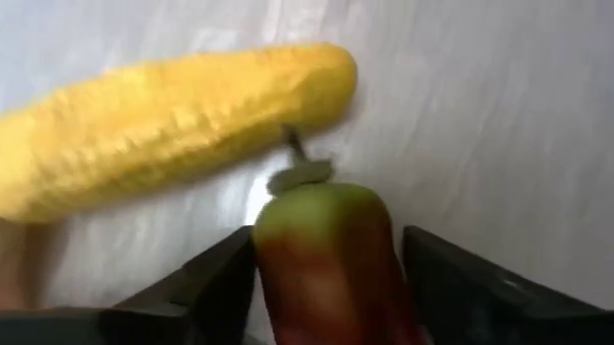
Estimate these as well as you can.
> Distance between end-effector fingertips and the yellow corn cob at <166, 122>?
About 6.3 centimeters.
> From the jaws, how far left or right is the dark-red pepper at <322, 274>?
Left: 0.4 centimeters.
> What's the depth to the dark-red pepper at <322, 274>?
About 8.5 centimeters.
